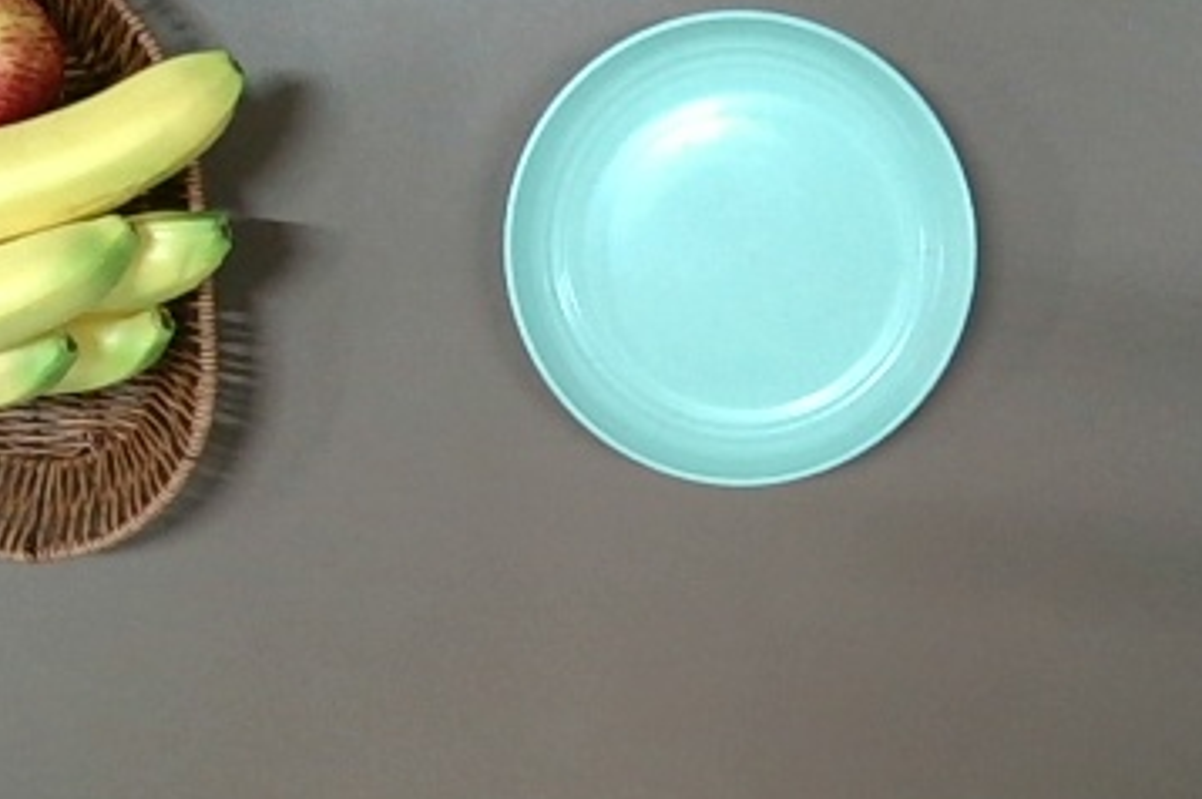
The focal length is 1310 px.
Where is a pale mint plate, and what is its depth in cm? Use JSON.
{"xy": [740, 226], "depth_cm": 56.4}
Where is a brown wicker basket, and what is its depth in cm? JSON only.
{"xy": [52, 478], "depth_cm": 60.6}
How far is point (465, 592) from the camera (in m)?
0.62
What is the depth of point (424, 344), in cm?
59.0
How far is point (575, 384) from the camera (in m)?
0.57
